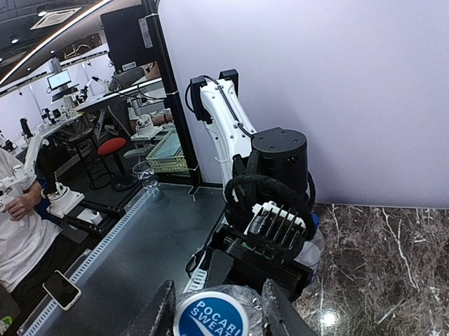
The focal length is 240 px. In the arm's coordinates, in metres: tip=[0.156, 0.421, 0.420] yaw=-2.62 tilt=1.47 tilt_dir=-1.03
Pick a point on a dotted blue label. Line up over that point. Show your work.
Dotted blue label: at (211, 316)
Spot straight below the gripper: below the picture
Offset right in the picture ≈ -0.002 m
Offset up in the picture ≈ -0.015 m, ignoring height (the point only appears above the landing spot because of the viewpoint)
Picture right, in the arm's axes = (cos(yaw), sin(yaw)) = (cos(-2.62), sin(-2.62)) = (-0.867, -0.498)
Picture up, in the arm's axes = (-sin(yaw), cos(yaw)) = (0.498, -0.867)
Move = offset right × picture right + offset up × picture up = -0.002 × (-0.867, -0.498) + (-0.015) × (0.498, -0.867) = (-0.006, 0.014) m
Goal = tip + move = (0.156, 0.421) + (-0.006, 0.014) = (0.150, 0.435) m
Length of the move = √((-0.006)² + 0.014²) = 0.015 m
Lined up to begin with (within 0.02 m)? 0.015 < 0.02, so yes
